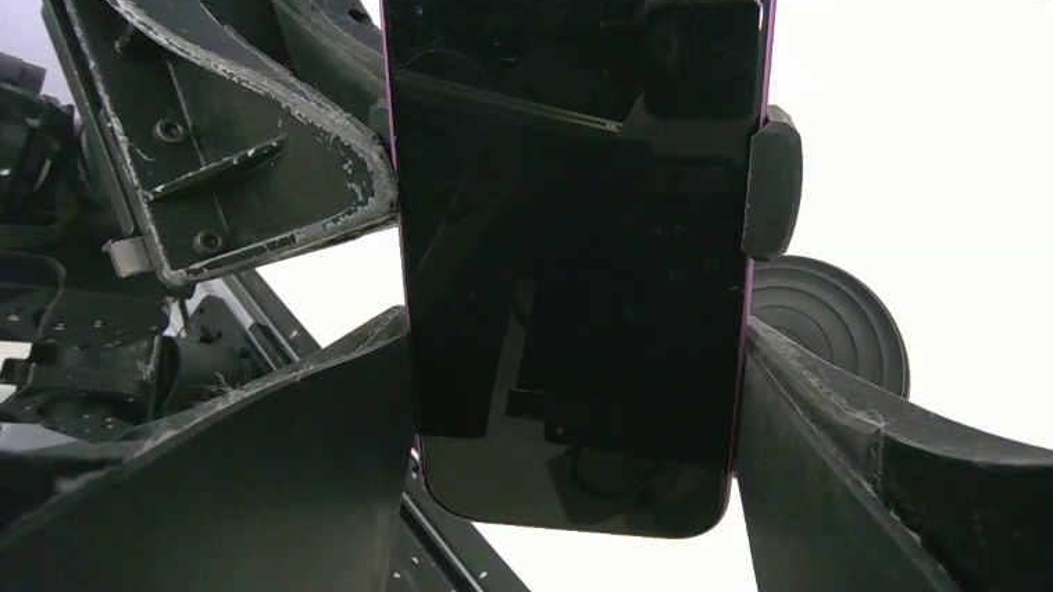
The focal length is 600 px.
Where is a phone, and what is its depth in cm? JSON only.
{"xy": [578, 70], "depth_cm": 10.1}
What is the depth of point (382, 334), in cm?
12.4
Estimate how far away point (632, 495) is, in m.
0.12
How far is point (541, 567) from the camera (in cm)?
31.1
